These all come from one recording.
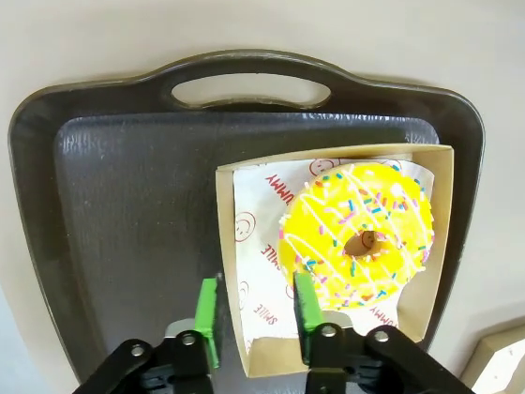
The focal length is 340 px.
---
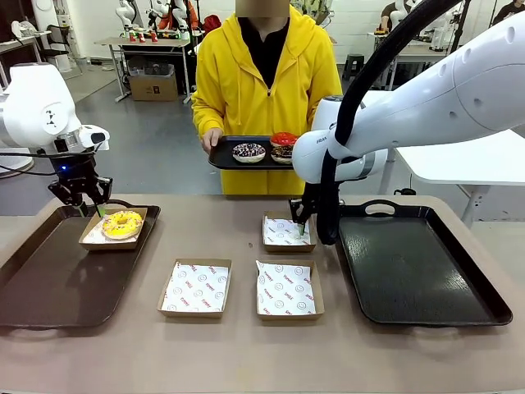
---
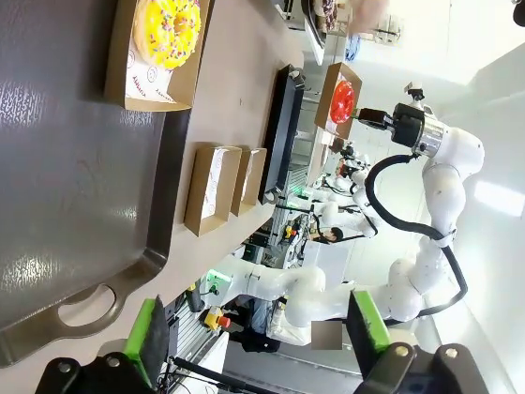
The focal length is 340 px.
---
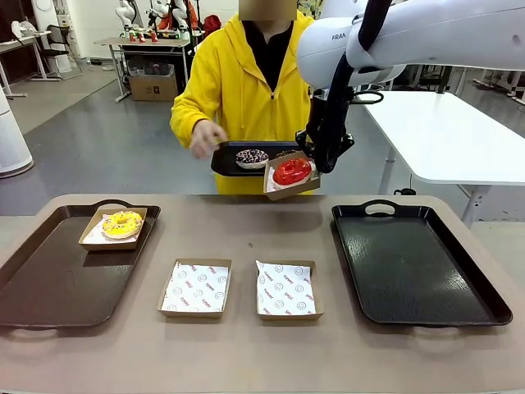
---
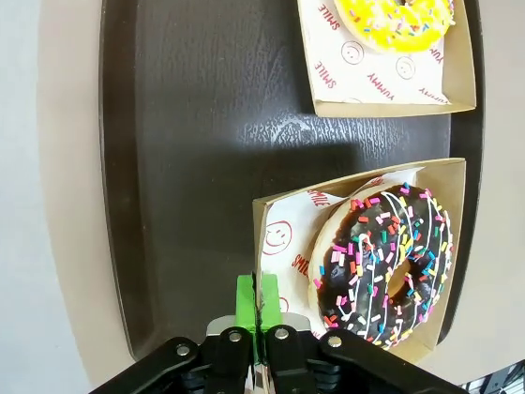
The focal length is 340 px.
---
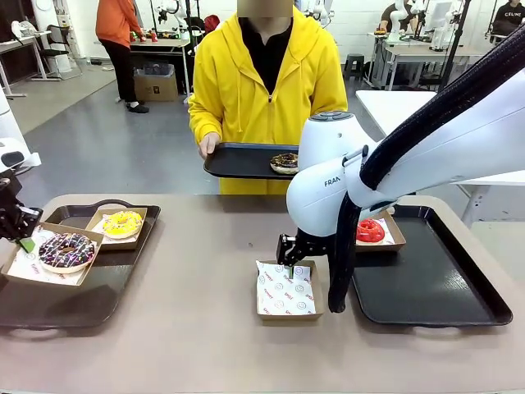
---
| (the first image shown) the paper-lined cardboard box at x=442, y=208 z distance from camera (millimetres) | 180 |
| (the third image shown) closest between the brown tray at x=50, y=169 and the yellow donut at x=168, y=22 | brown tray |
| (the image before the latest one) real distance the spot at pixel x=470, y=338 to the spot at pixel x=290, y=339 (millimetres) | 336 |
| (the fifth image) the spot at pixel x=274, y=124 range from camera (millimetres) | 240 |
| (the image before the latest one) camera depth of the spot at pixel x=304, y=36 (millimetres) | 204 |
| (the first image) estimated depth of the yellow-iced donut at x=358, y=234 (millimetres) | 178 |
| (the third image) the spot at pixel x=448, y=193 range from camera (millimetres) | 605 |
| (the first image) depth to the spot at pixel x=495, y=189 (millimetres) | 221 |
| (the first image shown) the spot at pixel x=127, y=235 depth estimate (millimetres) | 208 |
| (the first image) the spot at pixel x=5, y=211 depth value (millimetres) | 198 |
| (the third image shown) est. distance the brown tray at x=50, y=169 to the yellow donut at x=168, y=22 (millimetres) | 168 |
